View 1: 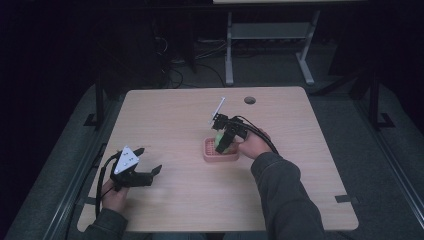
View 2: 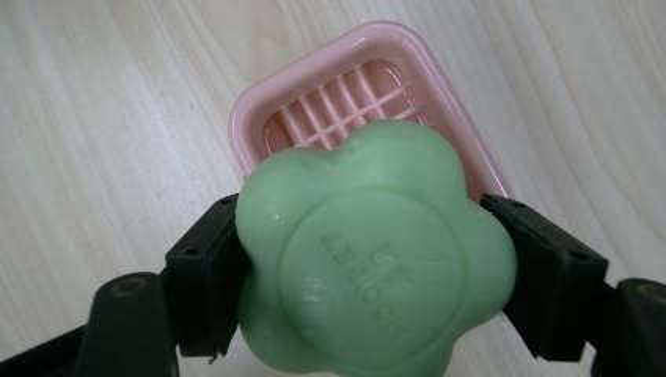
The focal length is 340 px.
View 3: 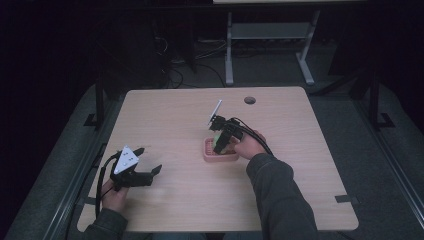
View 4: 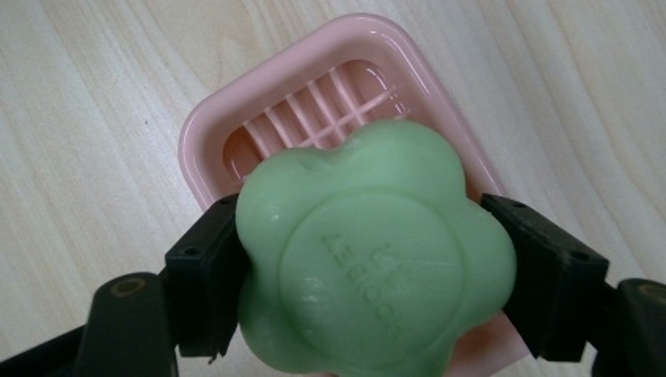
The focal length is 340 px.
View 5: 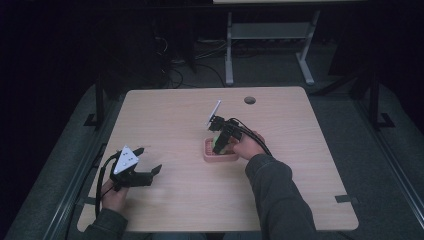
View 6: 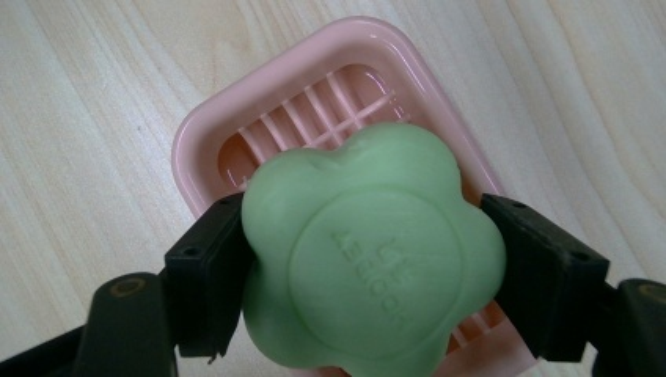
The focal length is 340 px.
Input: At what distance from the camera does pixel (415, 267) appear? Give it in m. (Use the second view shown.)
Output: 0.068 m
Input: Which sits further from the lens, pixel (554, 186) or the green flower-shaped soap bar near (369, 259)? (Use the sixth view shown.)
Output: pixel (554, 186)
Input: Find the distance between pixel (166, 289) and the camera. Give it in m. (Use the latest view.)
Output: 0.064 m
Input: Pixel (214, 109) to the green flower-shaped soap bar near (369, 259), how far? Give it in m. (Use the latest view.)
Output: 0.068 m
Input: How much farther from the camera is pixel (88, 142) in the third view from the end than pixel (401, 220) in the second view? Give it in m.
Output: 0.076 m
